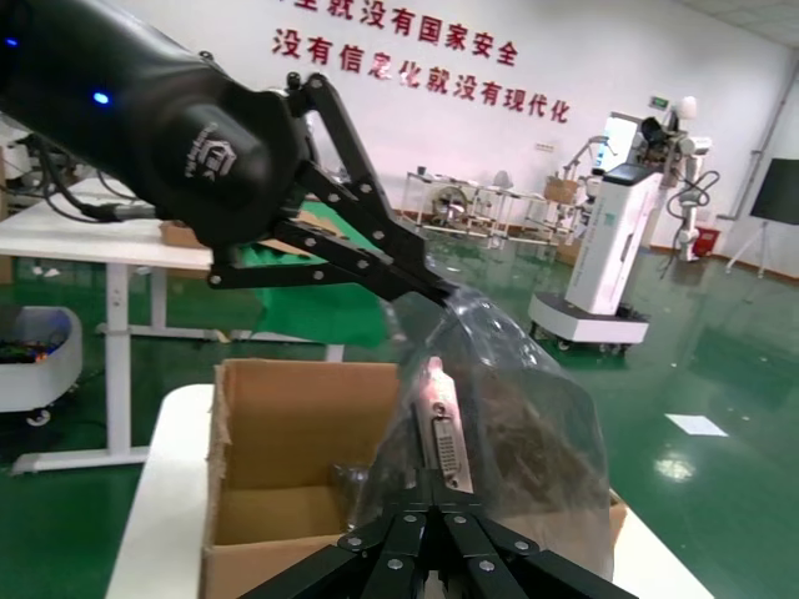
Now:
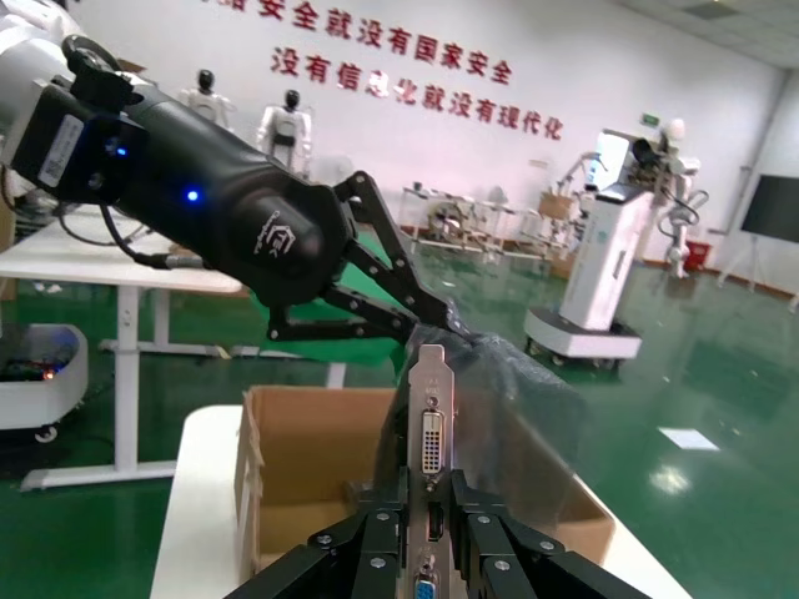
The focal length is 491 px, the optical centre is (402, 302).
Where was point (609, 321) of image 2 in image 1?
[616, 305]
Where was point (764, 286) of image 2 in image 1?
[773, 272]
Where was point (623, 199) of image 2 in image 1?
[631, 179]
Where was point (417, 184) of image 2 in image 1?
[421, 168]
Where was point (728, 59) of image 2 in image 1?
[741, 38]
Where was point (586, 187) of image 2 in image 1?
[593, 172]
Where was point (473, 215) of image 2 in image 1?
[478, 200]
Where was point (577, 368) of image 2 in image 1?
[583, 354]
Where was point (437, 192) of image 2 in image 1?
[441, 177]
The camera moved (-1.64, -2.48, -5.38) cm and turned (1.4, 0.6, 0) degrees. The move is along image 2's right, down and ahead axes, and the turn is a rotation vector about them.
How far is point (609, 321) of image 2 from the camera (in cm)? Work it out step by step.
Same point in image 1: (616, 305)
Lens distortion: small
With the camera's turn undone = (616, 305) rotated by (-1.4, -0.6, 0) degrees = (610, 317)
Shift in y = 317 - 321 = -4 px, too small to triangulate
Depth ≈ 316.8 cm
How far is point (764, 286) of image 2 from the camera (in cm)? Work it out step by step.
Same point in image 1: (773, 272)
Lens distortion: small
With the camera's turn undone = (773, 272) rotated by (-1.4, -0.6, 0) degrees = (765, 284)
Shift in y = 284 - 286 = -2 px, too small to triangulate
Depth ≈ 630.1 cm
